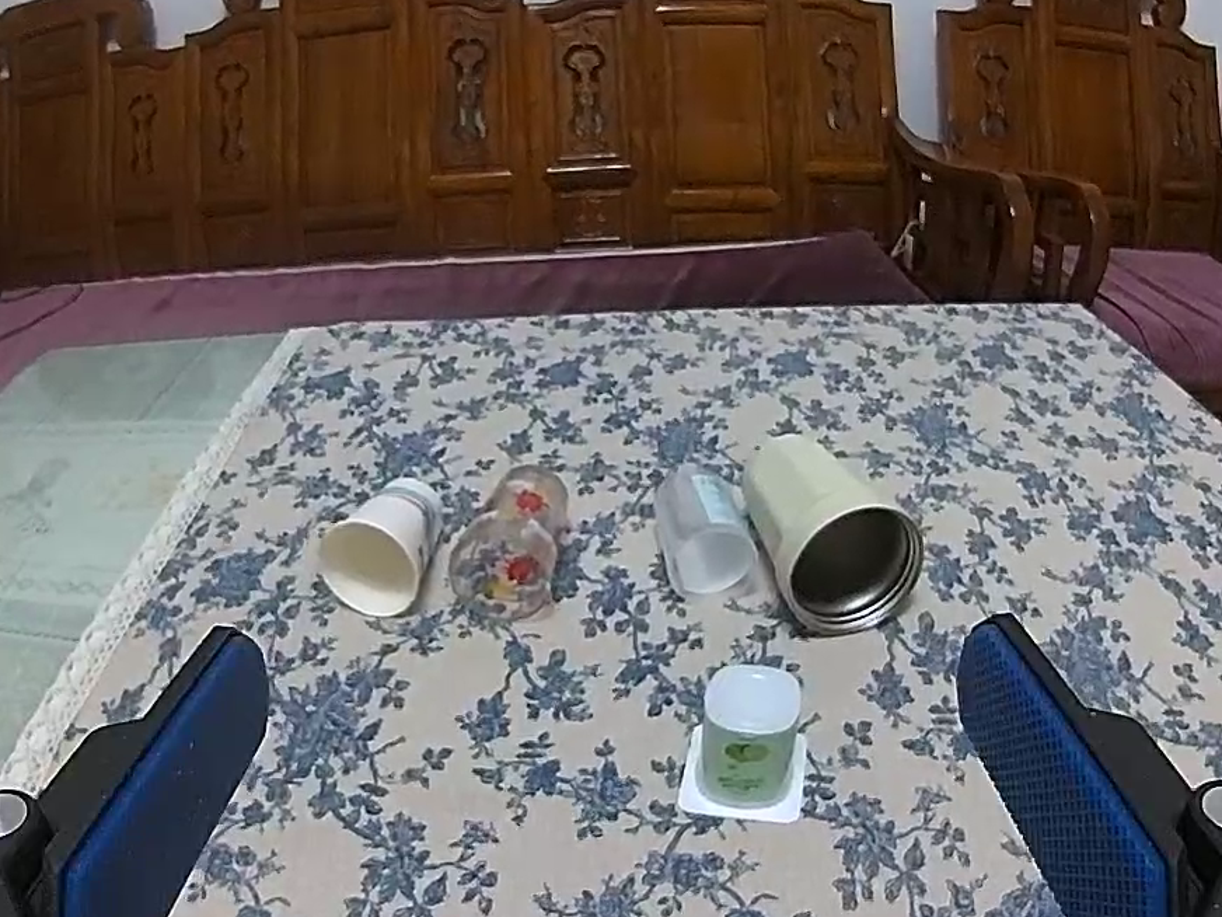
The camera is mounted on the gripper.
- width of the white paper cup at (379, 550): 0.064 meters
